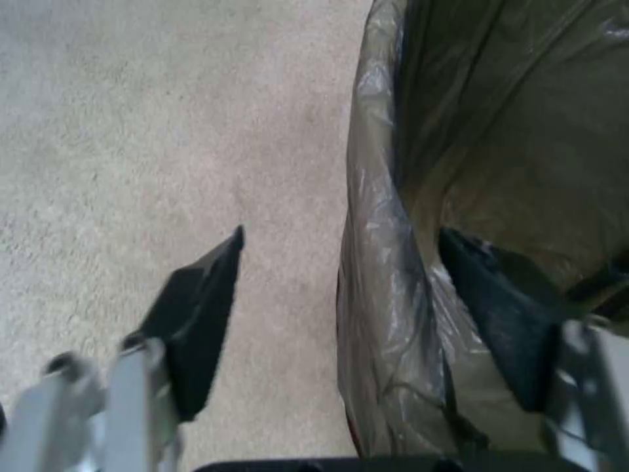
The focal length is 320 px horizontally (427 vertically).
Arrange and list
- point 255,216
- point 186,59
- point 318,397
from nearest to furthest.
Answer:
point 318,397
point 255,216
point 186,59

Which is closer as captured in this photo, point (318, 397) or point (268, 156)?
point (318, 397)

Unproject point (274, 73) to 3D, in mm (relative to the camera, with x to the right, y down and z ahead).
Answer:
(-49, -154, 398)

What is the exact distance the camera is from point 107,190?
33.5 centimetres

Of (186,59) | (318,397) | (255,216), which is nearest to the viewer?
(318,397)

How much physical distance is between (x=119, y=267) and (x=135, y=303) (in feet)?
0.107

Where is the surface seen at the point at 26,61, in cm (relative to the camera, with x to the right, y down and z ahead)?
(-34.0, -15.8, 37.9)

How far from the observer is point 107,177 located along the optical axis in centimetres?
33.9

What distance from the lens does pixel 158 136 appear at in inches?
14.11

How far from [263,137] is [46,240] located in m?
0.229

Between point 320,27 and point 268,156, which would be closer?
point 268,156

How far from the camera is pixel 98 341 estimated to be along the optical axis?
290mm

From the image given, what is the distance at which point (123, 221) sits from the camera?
0.326m

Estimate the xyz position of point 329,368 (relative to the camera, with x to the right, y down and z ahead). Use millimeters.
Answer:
(14, 87, 296)

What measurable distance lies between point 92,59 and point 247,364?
0.335 m

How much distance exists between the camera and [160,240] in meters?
0.322

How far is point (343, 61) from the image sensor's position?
1.357ft

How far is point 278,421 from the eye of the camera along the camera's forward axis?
27.8cm

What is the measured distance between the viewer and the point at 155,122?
0.364 m

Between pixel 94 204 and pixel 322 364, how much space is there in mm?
261

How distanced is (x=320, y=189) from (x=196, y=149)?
13.9 cm

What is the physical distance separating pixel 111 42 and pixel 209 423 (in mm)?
361

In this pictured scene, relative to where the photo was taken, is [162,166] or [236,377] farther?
[162,166]
